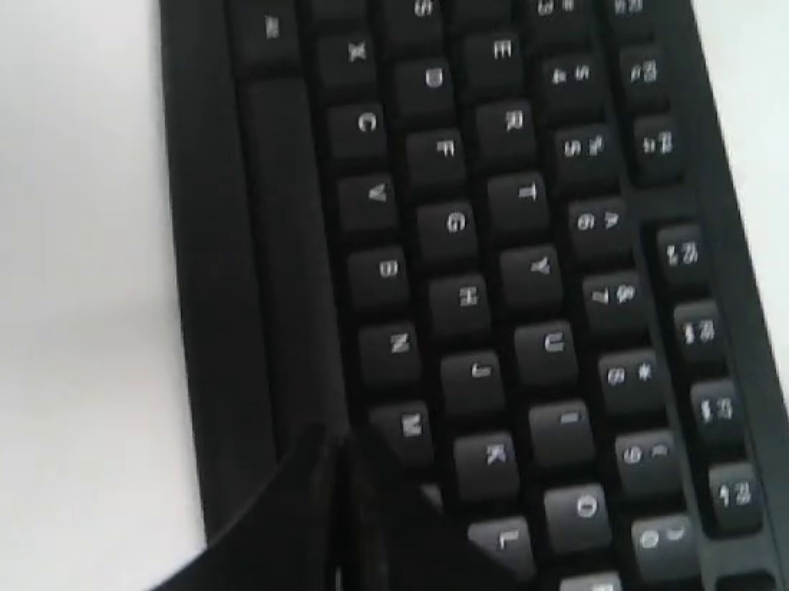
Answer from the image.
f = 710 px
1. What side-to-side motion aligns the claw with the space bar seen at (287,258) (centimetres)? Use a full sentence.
The arm's lateral step to align the jaws with the space bar seen at (287,258) is 1.2 centimetres to the left.
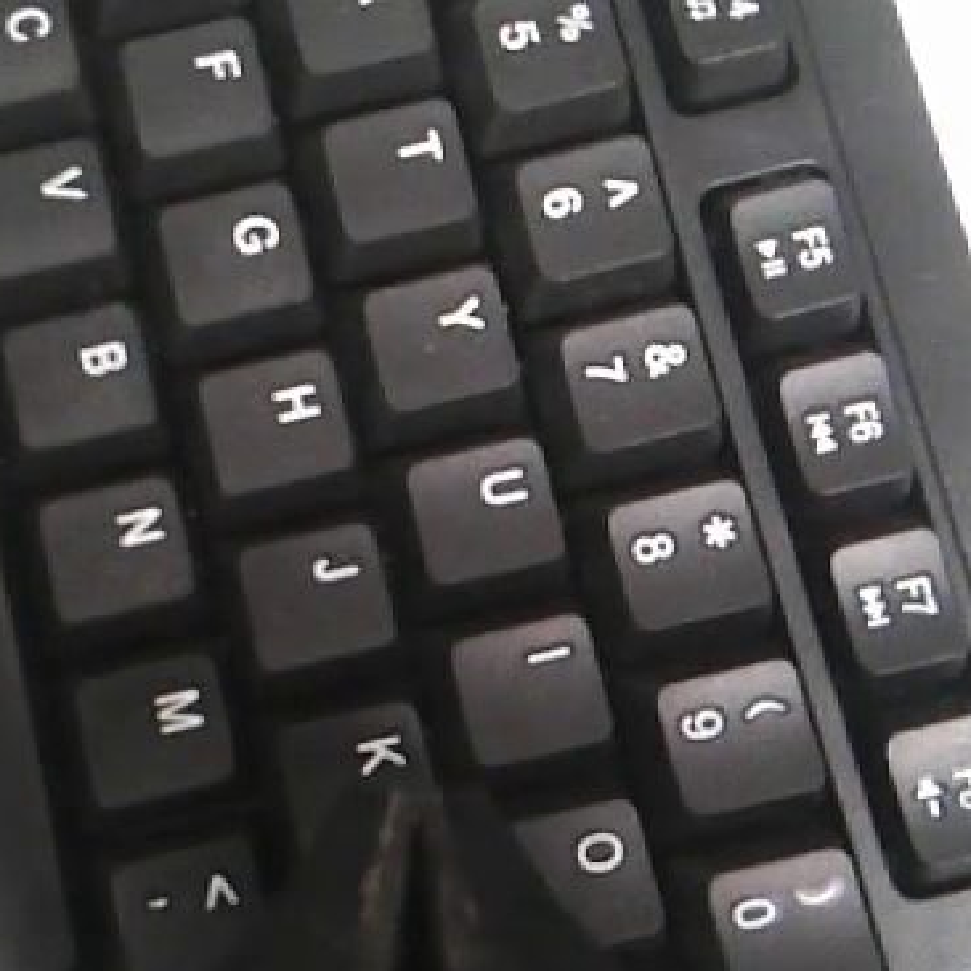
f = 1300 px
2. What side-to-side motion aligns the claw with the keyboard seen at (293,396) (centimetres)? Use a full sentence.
The arm's lateral step to align the jaws with the keyboard seen at (293,396) is 1.2 centimetres to the left.
